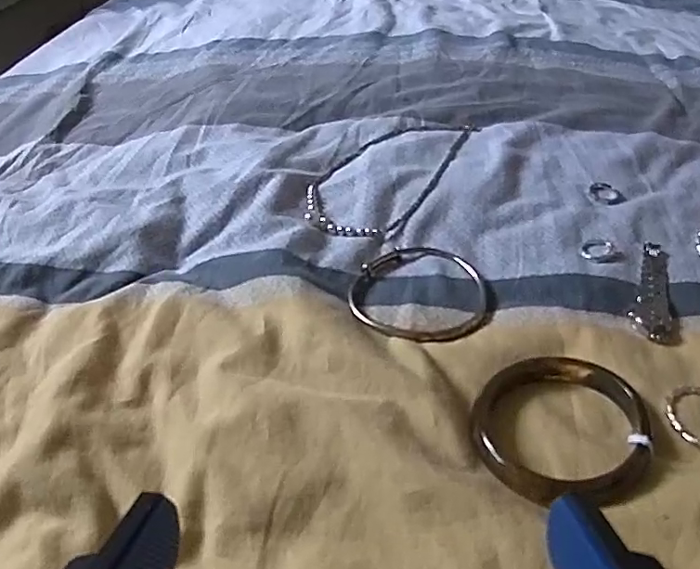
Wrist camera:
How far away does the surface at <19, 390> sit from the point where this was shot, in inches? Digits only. 10
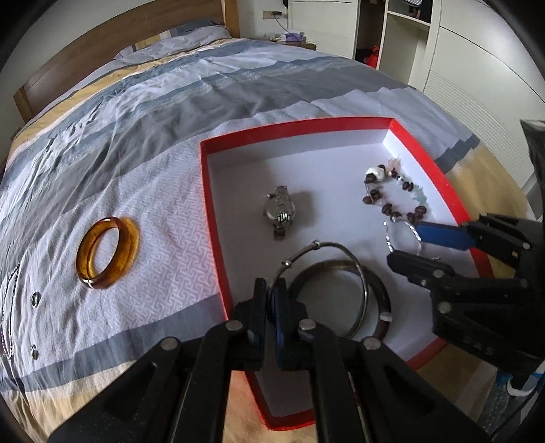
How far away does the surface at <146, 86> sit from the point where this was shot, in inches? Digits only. 17
